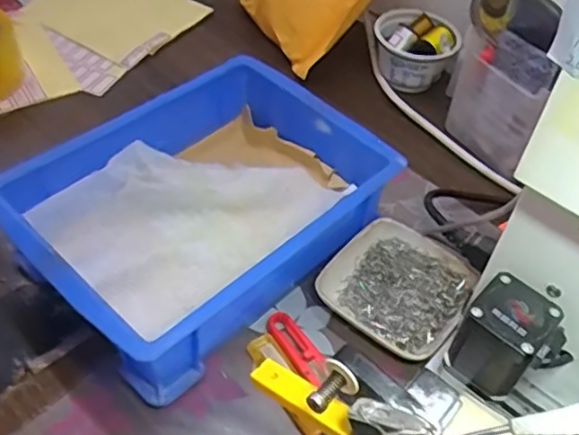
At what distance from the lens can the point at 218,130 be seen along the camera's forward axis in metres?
0.552

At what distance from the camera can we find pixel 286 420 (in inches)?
15.60

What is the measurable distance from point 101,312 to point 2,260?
0.507 ft

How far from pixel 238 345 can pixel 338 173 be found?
0.162 m

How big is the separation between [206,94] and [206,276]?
14.7 cm

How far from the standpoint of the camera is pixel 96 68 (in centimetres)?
63.2

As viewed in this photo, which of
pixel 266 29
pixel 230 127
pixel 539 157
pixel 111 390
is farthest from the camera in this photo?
pixel 266 29

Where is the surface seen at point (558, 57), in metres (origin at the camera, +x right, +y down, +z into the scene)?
(0.102, -0.061, 0.233)

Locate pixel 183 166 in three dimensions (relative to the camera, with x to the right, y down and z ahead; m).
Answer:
(-0.085, -0.041, 0.506)

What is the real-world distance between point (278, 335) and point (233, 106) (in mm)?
208

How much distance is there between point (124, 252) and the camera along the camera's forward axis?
459 millimetres

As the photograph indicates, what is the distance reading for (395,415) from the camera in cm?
26.5

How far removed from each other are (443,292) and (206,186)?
199 mm

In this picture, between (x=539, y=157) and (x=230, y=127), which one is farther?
(x=230, y=127)

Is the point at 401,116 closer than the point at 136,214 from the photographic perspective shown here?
No

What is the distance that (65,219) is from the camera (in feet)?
1.550

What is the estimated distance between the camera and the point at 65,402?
0.404m

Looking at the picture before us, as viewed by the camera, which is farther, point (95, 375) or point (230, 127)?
point (230, 127)

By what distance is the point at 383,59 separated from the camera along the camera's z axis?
0.622 meters

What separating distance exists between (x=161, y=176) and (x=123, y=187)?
2.9 centimetres

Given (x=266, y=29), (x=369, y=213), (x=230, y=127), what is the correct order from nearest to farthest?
(x=369, y=213) < (x=230, y=127) < (x=266, y=29)

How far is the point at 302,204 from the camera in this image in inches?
20.29

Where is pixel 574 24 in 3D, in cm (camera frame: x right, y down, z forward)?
(10.3, -7.0, 22.2)
